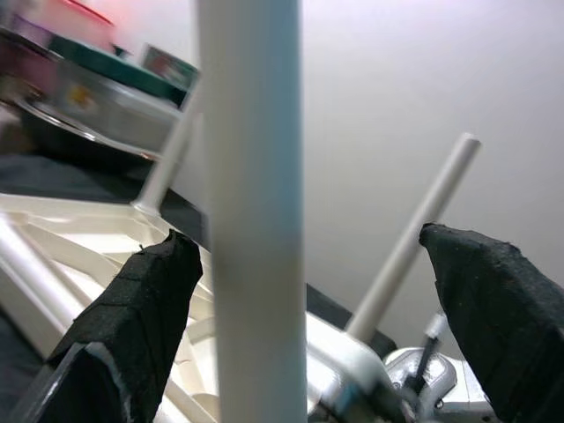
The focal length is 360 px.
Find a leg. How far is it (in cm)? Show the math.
Pixel: (251, 220)
Endpoints: (206, 212), (302, 210)
Size in the image = √((302 - 206)² + (212 - 210)²) = 96 px
Actual size ≈ 2.6 cm
Depth = focal length × actual size / size in the image = 360 × 2.6 / 96 = 9.8 cm
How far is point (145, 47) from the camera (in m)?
0.912
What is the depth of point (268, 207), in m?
0.090
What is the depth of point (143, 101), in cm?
74.4
